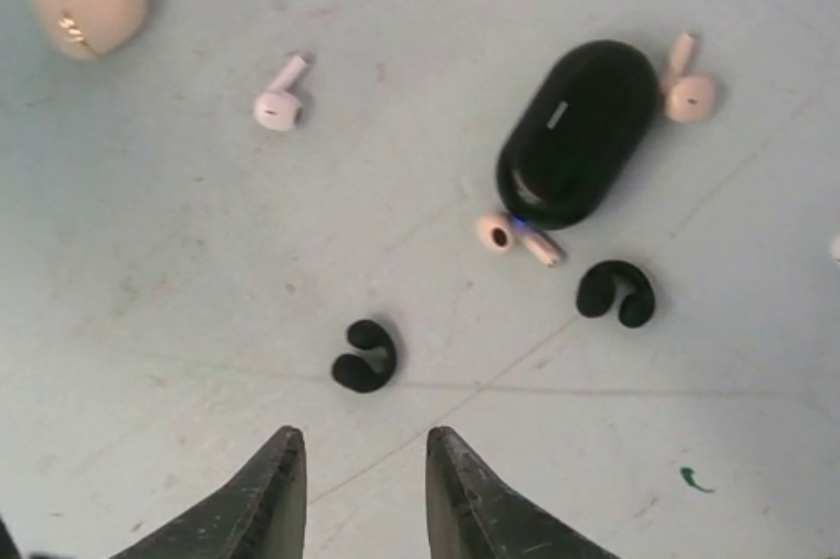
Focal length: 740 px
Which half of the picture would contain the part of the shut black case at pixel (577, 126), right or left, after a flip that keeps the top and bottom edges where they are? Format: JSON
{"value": "left"}

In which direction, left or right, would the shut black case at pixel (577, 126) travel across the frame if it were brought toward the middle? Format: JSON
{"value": "left"}

